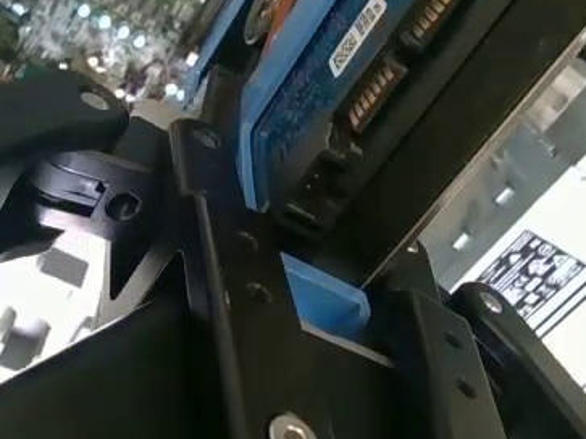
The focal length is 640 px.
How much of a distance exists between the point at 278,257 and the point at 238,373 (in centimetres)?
2.6

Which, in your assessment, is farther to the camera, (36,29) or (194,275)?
(36,29)

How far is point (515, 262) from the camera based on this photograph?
15.03 inches

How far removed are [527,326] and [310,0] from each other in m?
0.08

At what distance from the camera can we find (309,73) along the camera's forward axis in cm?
12.2

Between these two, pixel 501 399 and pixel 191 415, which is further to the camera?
pixel 501 399

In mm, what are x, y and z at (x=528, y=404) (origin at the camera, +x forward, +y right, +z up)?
(108, 38, -29)

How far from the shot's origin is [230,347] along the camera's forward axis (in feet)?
0.24

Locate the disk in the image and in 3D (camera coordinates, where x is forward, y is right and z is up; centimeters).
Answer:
[420, 0], at (9.8, 2.0, 3.4)

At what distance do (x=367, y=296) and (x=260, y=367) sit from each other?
0.148ft

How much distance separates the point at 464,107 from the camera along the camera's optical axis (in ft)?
0.32

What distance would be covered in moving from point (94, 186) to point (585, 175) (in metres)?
0.31

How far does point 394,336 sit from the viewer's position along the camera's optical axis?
10.5 cm

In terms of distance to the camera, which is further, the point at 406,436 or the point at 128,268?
the point at 128,268

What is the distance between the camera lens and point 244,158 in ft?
0.39

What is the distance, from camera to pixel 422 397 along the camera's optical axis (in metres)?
0.09

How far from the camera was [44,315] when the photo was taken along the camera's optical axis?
590mm

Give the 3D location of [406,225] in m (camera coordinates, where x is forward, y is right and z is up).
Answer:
(0.108, 0.019, -0.001)
